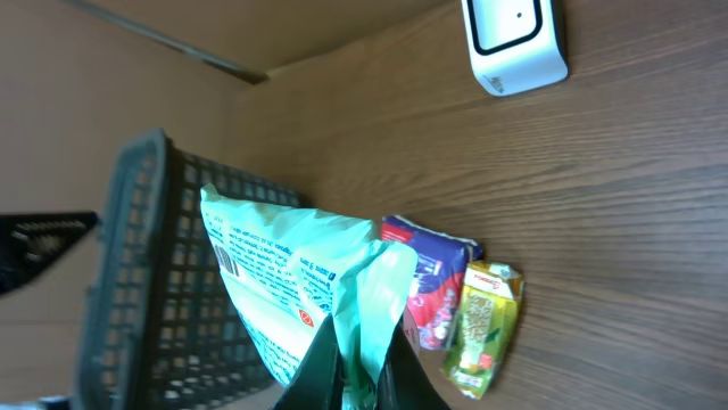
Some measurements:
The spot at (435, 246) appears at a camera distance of 42.0 cm.
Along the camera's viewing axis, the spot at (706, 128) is 31.4 cm out.
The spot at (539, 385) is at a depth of 37.2 cm.
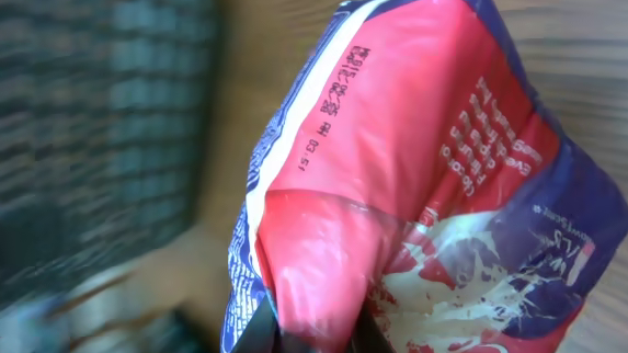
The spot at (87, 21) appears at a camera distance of 28.8 cm.
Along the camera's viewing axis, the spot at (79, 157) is 32.5 cm out.
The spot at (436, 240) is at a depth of 8.7 cm.
